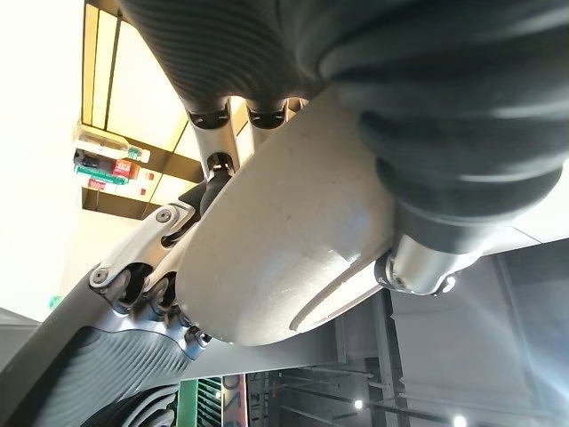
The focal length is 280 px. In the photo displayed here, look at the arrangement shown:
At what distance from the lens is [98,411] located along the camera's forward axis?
0.451 feet

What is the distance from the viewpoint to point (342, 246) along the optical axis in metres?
0.09

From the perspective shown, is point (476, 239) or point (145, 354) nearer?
point (476, 239)

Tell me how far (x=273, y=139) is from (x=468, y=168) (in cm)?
4.9

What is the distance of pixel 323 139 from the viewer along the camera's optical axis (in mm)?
77

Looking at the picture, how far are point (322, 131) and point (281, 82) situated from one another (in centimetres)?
2.9

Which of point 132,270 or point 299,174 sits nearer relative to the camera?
point 299,174

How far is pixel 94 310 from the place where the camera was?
0.12 metres

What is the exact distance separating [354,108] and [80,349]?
14.2 centimetres

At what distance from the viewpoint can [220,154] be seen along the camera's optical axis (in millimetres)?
132

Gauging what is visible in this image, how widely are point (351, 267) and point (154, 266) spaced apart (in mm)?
97

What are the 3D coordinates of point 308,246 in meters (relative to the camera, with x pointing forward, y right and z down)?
(0.090, 0.006, 0.005)

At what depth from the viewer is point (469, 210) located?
0.06 metres

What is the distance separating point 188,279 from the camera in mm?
111

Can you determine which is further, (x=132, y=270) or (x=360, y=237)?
(x=132, y=270)

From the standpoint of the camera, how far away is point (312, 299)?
0.395 ft

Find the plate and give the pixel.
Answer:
[284,259]

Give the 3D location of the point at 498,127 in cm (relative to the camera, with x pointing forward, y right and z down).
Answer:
(4.9, 3.6, -1.8)
